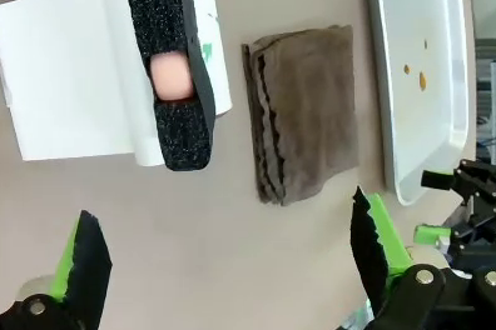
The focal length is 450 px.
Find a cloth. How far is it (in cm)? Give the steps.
Position in the image: (301, 78)
Opposite edges: (296, 33), (313, 196)
Span in the image = sqrt((313 - 296)^2 + (196 - 33)^2) = 164 px
True span ≈ 17.2 cm
Distance from the camera = focal length * true span / span in the image = 450 * 17.2 / 164 = 47.2 cm
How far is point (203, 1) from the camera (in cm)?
29.8
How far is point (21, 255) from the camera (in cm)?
28.0
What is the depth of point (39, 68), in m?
0.26
